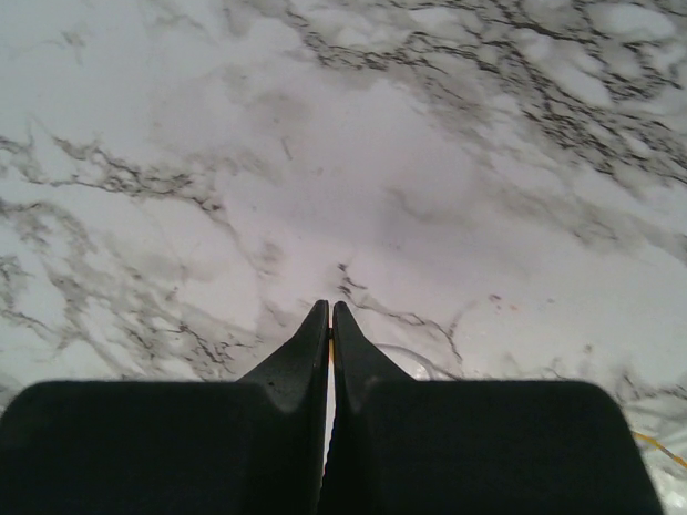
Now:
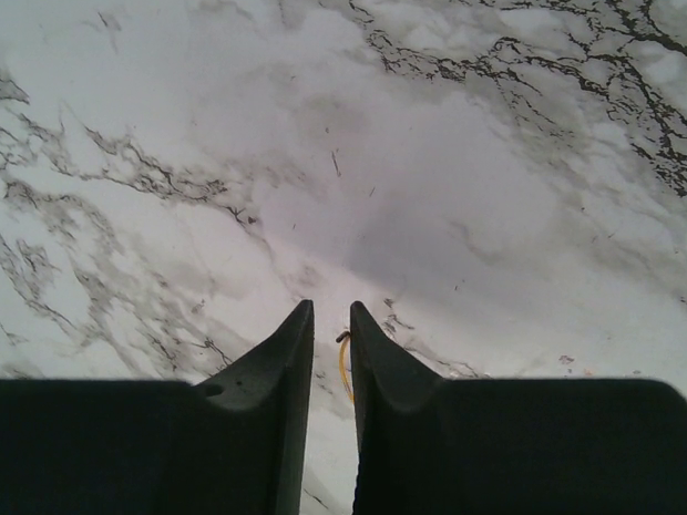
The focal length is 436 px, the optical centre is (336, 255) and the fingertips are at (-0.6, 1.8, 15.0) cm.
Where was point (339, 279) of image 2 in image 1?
[298, 251]
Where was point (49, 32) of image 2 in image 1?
[15, 51]
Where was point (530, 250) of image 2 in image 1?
[455, 207]
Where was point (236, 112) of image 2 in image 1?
[195, 111]
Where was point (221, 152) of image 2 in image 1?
[184, 148]
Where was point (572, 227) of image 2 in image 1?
[486, 183]
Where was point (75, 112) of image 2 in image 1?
[44, 124]
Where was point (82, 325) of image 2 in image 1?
[58, 327]
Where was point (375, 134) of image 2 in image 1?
[317, 120]
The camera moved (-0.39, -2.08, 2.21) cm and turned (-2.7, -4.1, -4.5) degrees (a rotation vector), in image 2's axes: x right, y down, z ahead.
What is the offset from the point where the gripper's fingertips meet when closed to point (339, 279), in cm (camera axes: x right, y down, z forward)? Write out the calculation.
Match in image 1: (298, 251)
Lens distortion: small
With the camera's turn undone = (298, 251) rotated by (2.7, 4.1, 4.5) degrees = (330, 229)
Parallax in y = 229 - 279 = -50 px
Pixels from centre = 229 - 255 = -26 px
Depth = (focal length * move down - pixels from centre * move ahead) / parallax = (436 * (-2.08) - (-26) * 2.21) / (-50) = (-906.88 - (-57.46)) / (-50) = -849.42 / (-50) = 17.0 cm
Right of the camera = (x - centre x) * depth / focal length = (339 - 336) * 17.0 / 436 = 0.1 cm
Down from the camera = (y - centre y) * depth / focal length = (279 - 255) * 17.0 / 436 = 0.9 cm
Offset = (right, down, depth) - fingertips = (0.1, 0.9, 17.0) - (-0.6, 1.8, 15.0) = (0.7, -0.9, 2.0) cm
Between the fingers? no
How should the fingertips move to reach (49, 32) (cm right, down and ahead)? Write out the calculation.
Match in image 1: (15, 51)
Lens distortion: small
With the camera's turn undone = (15, 51) rotated by (2.7, 4.1, 4.5) degrees = (71, 13)
Parallax in x = 71 - 49 = 22 px
Pixels from centre = 71 - 336 = -265 px
Depth = (focal length * move right - pixels from centre * move ahead) / parallax = (436 * (-0.39) - (-265) * 2.21) / 22 = (-170.04 - (-585.65)) / 22 = 415.61 / 22 = 18.9 cm
Right of the camera ~ -12.6 cm
Down from the camera ~ -9.8 cm
Offset = (right, down, depth) - fingertips = (-12.6, -9.8, 18.9) - (-0.6, 1.8, 15.0) = (-12.0, -11.6, 3.9) cm
Between the fingers? no
